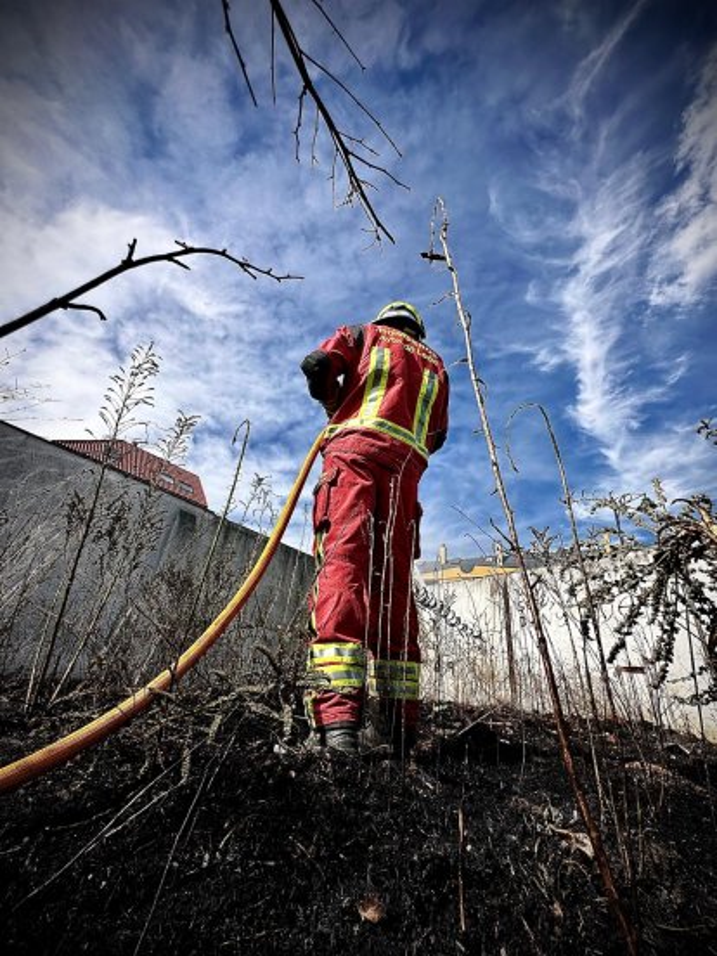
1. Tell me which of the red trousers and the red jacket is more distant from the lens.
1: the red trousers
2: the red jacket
2
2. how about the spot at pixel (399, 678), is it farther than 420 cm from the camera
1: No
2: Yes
1
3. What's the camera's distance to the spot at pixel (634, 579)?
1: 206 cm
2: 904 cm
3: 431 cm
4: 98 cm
1
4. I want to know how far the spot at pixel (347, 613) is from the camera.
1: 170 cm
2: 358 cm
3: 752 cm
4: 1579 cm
1
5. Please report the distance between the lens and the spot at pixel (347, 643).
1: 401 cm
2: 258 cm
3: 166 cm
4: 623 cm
3
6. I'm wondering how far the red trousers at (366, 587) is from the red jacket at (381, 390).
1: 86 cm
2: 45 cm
1
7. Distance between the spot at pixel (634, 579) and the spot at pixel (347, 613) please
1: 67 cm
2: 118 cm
2
